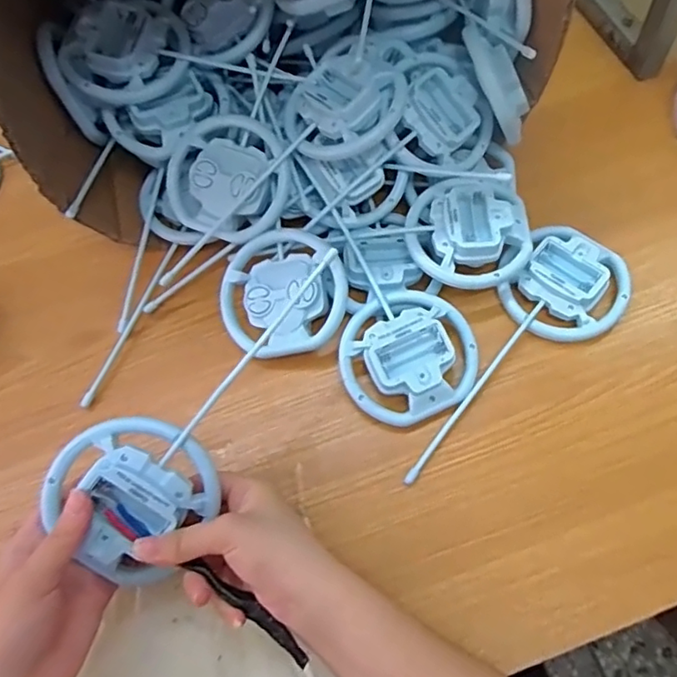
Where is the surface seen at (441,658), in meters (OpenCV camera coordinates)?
(0.058, 0.177, 0.325)

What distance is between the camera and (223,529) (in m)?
0.342

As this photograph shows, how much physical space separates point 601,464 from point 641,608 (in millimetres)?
92

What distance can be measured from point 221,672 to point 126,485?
13.1cm

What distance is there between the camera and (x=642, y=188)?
1.612 feet

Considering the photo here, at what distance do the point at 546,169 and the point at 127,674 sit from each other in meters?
0.495

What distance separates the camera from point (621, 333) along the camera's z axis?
1.431 feet

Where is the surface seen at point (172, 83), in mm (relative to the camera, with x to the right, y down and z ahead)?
(-132, -206, 465)

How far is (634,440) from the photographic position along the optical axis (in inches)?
16.02

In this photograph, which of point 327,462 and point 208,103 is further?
point 208,103

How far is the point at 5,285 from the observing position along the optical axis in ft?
1.740

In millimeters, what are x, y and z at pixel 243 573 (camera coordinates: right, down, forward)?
(-52, 131, 336)

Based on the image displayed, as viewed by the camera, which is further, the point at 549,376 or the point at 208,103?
the point at 208,103

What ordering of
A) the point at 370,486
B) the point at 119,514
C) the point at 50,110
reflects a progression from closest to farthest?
the point at 119,514
the point at 370,486
the point at 50,110

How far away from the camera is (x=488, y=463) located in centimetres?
41.0

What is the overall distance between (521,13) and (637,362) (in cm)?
29.3

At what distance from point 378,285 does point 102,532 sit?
24.4 cm

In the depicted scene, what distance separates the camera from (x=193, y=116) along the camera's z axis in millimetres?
469

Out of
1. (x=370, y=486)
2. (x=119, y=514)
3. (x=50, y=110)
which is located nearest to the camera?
(x=119, y=514)

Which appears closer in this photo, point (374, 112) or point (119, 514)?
point (119, 514)

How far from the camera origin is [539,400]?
42.4 centimetres

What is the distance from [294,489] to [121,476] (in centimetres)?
11.7

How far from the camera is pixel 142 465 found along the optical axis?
0.359 metres
